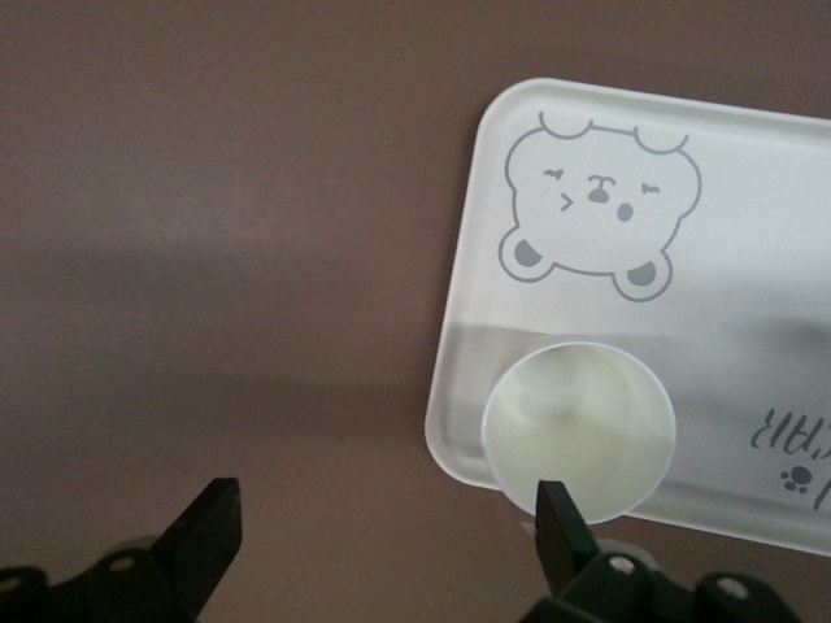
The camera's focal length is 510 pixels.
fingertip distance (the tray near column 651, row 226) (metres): 0.20
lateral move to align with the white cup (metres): 0.10 to the right
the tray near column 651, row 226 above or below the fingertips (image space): above
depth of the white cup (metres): 0.28
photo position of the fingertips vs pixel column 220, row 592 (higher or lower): higher
